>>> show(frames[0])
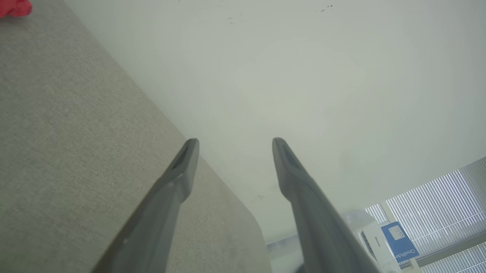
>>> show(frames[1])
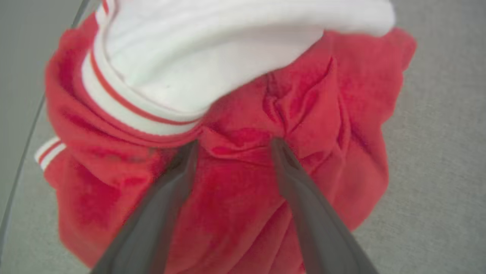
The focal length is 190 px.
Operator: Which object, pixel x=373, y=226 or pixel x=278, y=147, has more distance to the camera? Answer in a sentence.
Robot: Pixel x=373, y=226 lies farther out.
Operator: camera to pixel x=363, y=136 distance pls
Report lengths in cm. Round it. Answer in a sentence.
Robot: Its depth is about 11 cm.
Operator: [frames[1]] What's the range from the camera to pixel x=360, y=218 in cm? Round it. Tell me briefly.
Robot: Estimated at 11 cm.
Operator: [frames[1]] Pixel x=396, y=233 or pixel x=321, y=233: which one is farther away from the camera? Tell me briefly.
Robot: Looks like pixel x=396, y=233.
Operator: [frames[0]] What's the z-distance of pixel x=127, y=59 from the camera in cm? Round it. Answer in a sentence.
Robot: That's 51 cm.
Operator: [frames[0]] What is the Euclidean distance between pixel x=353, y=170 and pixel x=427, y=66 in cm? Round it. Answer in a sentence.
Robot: My estimate is 52 cm.
